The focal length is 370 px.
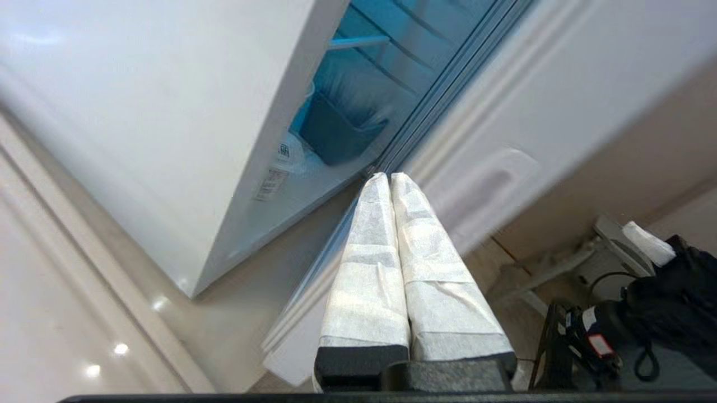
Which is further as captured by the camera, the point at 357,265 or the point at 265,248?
the point at 265,248

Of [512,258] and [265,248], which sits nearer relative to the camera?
[265,248]

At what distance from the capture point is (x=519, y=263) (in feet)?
4.908

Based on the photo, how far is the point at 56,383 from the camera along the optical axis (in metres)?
0.275

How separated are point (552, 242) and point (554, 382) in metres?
0.995

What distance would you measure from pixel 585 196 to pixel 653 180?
0.200 m

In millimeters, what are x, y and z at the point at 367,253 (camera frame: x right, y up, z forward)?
(2, -13, 95)

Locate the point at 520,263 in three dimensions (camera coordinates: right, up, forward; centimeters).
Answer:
(66.3, -24.3, 149.6)

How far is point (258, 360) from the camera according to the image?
14.10 inches

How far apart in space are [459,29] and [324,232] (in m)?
0.301

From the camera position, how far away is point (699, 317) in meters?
0.490

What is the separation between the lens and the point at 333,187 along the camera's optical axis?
0.508 m

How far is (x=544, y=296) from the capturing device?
1360mm

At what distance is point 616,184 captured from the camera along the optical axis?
124.0 centimetres

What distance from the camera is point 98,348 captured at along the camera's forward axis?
0.299 meters

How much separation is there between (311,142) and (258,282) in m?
0.220

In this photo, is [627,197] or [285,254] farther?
[627,197]
